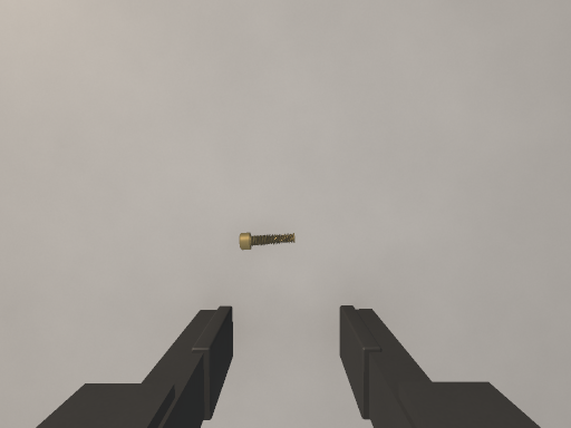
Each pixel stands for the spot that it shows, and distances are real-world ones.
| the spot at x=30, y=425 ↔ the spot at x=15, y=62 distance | 172 millimetres |
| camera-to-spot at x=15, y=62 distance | 122 millimetres |
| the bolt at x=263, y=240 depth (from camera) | 119 millimetres |
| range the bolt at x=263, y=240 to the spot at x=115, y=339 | 86 millimetres |
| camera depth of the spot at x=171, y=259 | 125 millimetres |
